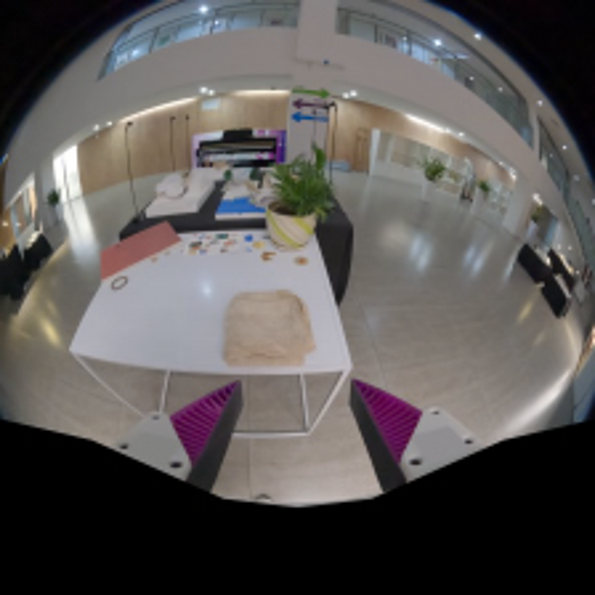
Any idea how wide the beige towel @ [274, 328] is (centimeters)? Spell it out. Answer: Twenty centimetres.
